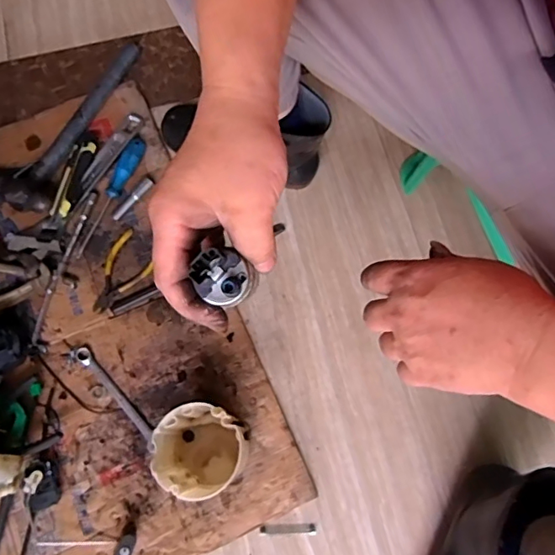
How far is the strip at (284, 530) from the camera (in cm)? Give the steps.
Edge pixels: (258, 529), (316, 529)
Real size ≈ 7.3 cm
Size in pixels = 316 - 258 = 58 px
Focal length ≈ 510 px
Distance = focal length × real size / size in pixels = 510 × 7.3 / 58 = 64.2 cm
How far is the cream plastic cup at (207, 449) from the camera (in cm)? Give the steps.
Edge pixels: (198, 402), (198, 501)
Real size ≈ 12.0 cm
Size in pixels = 501 - 402 = 99 px
Distance = focal length × real size / size in pixels = 510 × 12.0 / 99 = 61.8 cm
